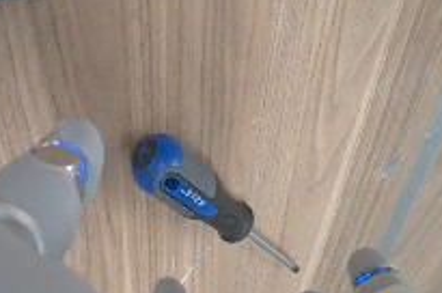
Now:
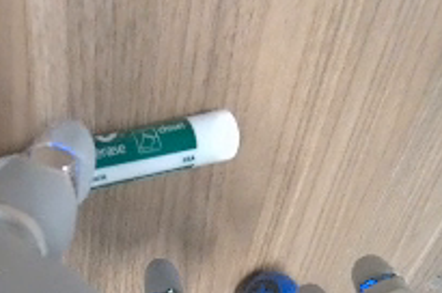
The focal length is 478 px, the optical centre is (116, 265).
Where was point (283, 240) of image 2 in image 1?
[167, 100]
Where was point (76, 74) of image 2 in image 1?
out of view
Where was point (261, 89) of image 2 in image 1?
out of view
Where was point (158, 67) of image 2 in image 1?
out of view
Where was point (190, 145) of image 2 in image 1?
out of view
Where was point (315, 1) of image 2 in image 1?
out of view
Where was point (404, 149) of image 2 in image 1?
out of view
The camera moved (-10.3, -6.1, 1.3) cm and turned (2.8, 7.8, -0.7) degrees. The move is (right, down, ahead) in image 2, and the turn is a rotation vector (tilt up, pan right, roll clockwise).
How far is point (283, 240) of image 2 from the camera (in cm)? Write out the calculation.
In image 1: (167, 100)
Lens distortion: small, but non-square pixels can throw off triangulation
Estimated depth ~ 27.0 cm
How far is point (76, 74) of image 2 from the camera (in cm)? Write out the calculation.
In image 1: out of view, so can't triangulate
Estimated depth ~ 15.9 cm
